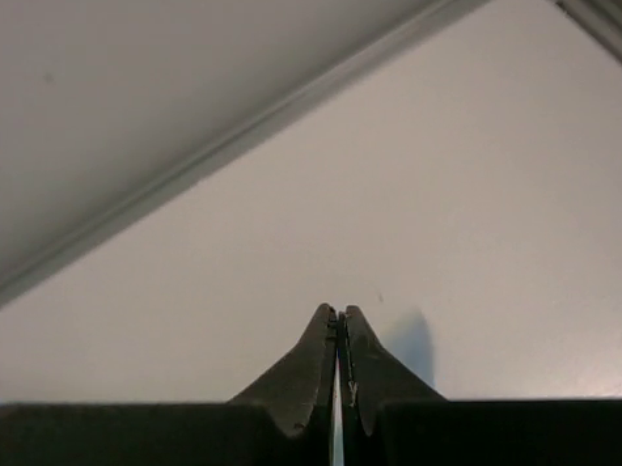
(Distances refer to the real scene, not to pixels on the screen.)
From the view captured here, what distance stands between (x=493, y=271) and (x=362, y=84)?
243mm

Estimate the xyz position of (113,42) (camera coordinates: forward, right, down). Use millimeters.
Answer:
(483, -181, -175)

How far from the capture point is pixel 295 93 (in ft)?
1.86

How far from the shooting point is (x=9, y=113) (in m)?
0.50

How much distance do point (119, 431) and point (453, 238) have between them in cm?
40.3

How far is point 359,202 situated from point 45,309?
1.177 ft

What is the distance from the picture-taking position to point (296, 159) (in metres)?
0.52

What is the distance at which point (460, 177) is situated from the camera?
436 mm

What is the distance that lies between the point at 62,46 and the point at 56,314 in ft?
0.88

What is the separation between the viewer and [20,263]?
0.64 m

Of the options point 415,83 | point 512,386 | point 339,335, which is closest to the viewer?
point 339,335

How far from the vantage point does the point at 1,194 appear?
56.5cm

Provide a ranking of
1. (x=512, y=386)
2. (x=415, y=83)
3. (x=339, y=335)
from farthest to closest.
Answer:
(x=415, y=83), (x=512, y=386), (x=339, y=335)

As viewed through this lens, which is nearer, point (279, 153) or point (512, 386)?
point (512, 386)

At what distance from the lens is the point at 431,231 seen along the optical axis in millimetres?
426

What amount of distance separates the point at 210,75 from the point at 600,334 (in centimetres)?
43.0

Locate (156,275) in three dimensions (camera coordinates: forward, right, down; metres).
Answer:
(0.524, -0.154, 0.043)

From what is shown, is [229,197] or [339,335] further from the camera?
[229,197]

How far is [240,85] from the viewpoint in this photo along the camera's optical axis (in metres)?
0.56

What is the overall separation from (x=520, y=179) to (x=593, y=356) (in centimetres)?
15.0

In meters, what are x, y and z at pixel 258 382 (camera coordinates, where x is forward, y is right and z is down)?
(0.091, -0.009, 0.026)

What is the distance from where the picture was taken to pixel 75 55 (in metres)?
0.48
